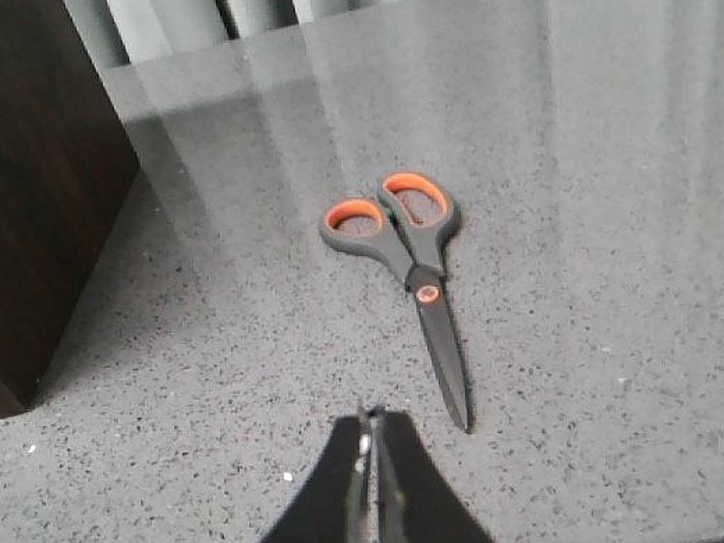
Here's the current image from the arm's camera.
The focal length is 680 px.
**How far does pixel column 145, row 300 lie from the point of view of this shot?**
It's 39.0 cm away.

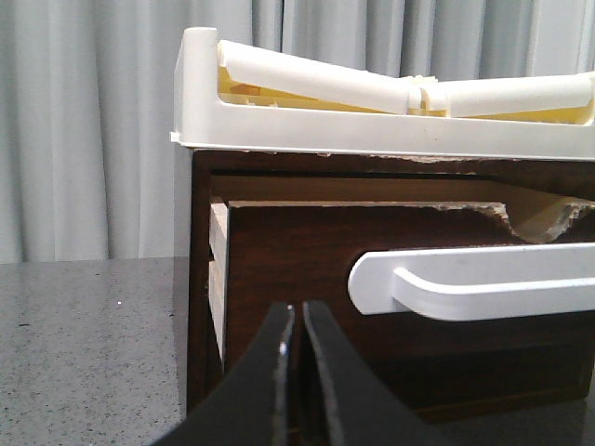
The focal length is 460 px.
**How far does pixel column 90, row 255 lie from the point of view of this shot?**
It's 79.0 cm away.

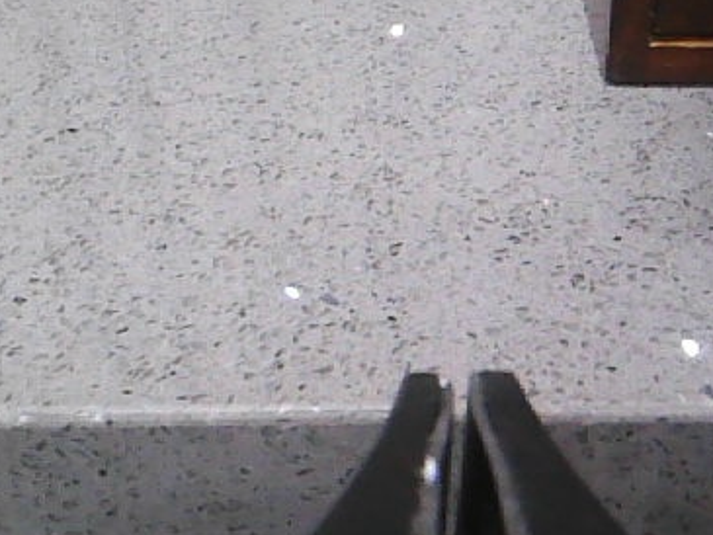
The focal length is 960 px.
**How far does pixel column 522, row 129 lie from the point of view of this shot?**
It's 25.9 cm away.

